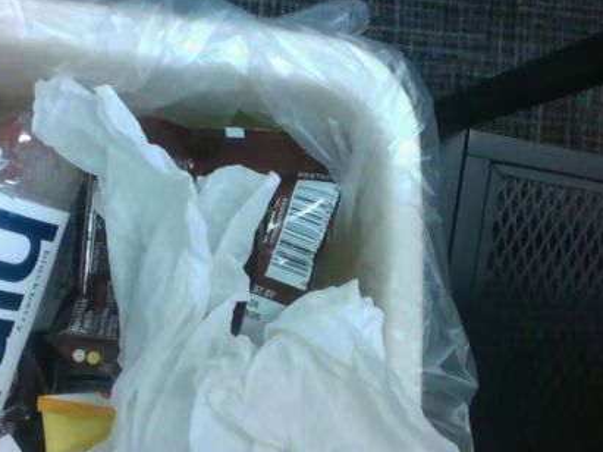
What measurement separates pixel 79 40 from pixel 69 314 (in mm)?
114

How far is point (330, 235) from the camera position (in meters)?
0.349

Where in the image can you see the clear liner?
(411, 170)

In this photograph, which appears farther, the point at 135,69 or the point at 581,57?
the point at 581,57

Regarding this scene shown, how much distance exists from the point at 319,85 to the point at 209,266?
3.04 inches

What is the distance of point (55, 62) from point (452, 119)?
352 mm

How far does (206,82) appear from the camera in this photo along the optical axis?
322 millimetres

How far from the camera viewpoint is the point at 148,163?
30.7 cm

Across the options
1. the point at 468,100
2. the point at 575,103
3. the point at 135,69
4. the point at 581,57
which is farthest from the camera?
the point at 575,103

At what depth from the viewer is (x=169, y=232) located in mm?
309

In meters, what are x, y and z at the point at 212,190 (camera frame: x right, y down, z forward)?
(-0.032, -0.013, 0.316)

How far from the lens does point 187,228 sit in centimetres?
30.6

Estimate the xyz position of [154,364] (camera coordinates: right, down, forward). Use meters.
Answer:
(-0.050, 0.048, 0.299)

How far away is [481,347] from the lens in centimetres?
62.9

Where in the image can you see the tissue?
[279,421]

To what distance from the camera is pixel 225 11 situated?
12.46 inches

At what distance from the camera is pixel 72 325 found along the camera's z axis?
35.0cm

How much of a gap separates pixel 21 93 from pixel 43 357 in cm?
11.6

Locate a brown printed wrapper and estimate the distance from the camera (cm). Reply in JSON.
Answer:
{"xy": [286, 231], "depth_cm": 33.9}

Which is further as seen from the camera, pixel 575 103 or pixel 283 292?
pixel 575 103
